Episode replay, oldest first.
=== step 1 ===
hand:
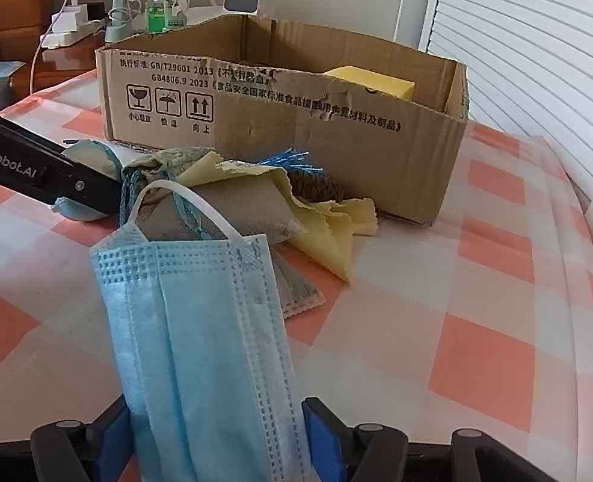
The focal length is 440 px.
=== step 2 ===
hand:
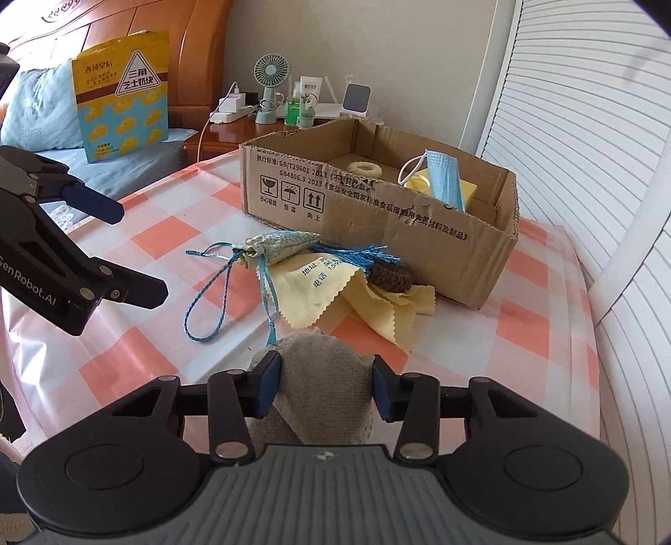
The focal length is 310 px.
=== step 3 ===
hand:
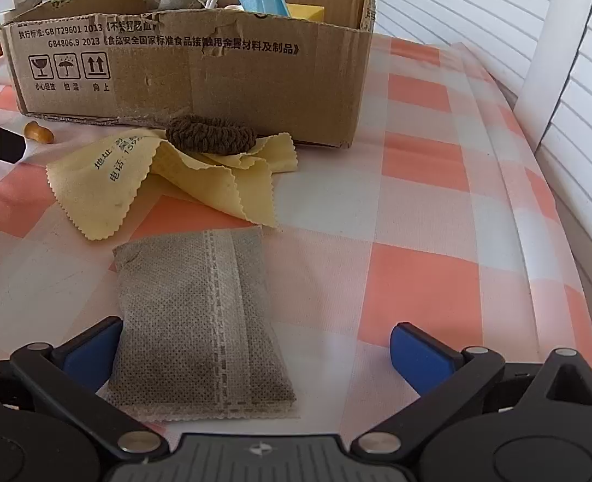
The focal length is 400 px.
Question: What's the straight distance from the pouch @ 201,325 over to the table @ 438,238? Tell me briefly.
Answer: Around 12.8 centimetres, point to point.

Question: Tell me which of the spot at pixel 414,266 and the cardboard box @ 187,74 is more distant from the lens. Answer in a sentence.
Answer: That would be the cardboard box @ 187,74.

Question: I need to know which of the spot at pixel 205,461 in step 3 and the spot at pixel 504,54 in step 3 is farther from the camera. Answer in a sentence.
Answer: That would be the spot at pixel 504,54 in step 3.

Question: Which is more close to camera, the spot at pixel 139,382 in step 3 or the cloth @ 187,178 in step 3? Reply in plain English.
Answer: The spot at pixel 139,382 in step 3, by the look of it.

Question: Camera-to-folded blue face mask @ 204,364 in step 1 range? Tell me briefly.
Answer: Roughly 11.8 centimetres from the viewpoint.

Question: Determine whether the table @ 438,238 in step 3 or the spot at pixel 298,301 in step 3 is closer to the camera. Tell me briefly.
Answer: The spot at pixel 298,301 in step 3.

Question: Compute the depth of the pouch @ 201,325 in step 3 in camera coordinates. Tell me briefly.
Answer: Somewhere near 13.4 centimetres.

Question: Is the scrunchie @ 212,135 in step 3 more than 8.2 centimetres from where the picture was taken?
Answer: Yes

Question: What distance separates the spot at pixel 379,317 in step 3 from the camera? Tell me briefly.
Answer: Around 16.4 centimetres.

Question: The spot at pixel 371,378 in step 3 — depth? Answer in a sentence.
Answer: That's 14.4 centimetres.

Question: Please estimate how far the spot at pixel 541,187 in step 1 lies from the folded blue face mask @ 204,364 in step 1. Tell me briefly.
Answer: Best guess: 38.8 centimetres.

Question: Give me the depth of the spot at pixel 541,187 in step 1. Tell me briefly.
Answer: Approximately 38.7 centimetres.

